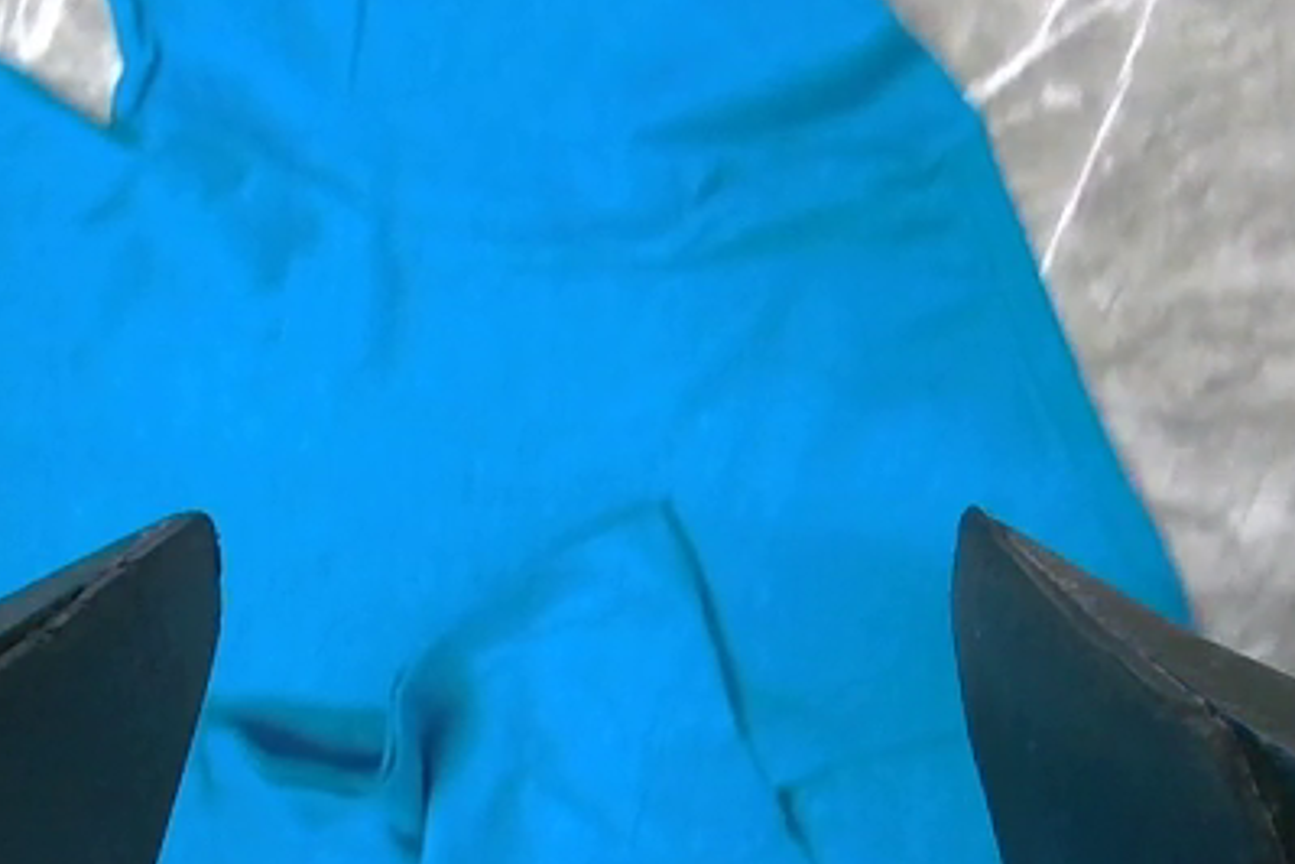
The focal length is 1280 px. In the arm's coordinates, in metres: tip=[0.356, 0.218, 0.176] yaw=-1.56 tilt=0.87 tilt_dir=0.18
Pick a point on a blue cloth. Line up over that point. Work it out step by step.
Blue cloth: at (527, 248)
Spot straight below the gripper: (740, 455)
Offset right in the image ≈ -0.052 m
Offset up in the image ≈ 0.050 m
Image right, in the arm's axes = (cos(yaw), sin(yaw)) = (cos(-1.56), sin(-1.56)) = (0.011, -1.000)
Image up, in the arm's axes = (-sin(yaw), cos(yaw)) = (1.000, 0.011)
Move = offset right × image right + offset up × image up = -0.052 × (0.011, -1.000) + 0.050 × (1.000, 0.011) = (0.049, 0.053) m
New position = tip + move = (0.356, 0.218) + (0.049, 0.053) = (0.405, 0.271) m
Length of the move = √(0.049² + 0.053²) = 0.072 m
Lined up already (within 0.02 m)? 0.072 ≥ 0.02, so no
